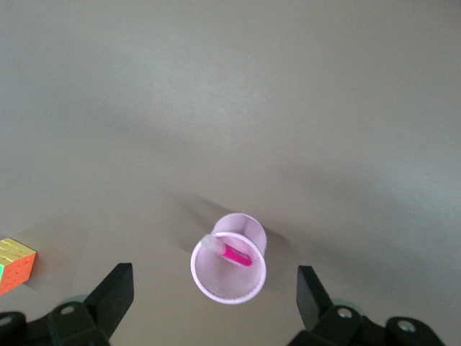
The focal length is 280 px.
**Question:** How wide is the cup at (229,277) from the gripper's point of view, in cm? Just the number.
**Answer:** 8.9

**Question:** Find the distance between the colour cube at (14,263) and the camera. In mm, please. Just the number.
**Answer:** 450

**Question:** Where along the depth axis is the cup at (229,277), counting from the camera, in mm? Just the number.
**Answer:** 382

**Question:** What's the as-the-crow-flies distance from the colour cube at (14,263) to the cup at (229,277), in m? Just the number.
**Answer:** 0.356

